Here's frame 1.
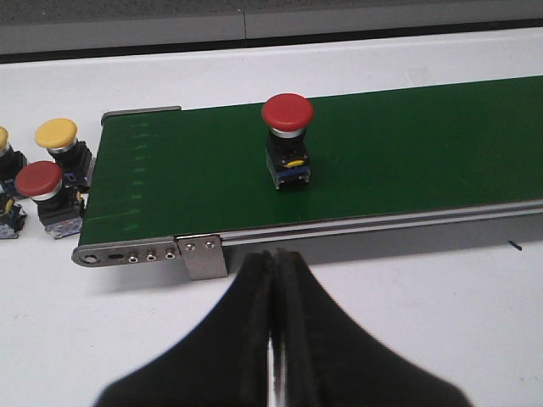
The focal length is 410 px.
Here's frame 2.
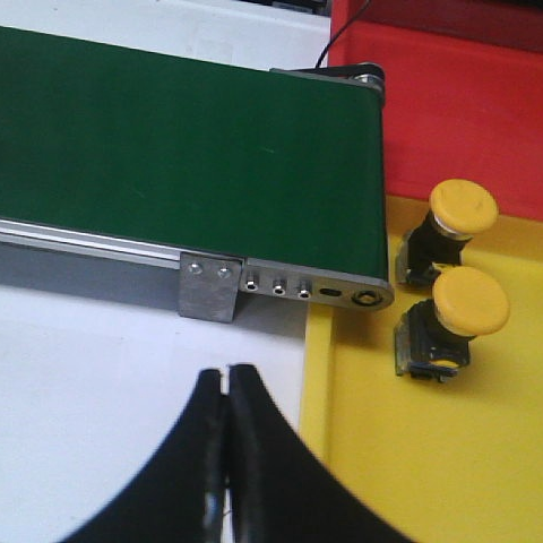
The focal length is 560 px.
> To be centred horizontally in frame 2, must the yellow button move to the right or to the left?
left
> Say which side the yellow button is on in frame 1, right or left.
left
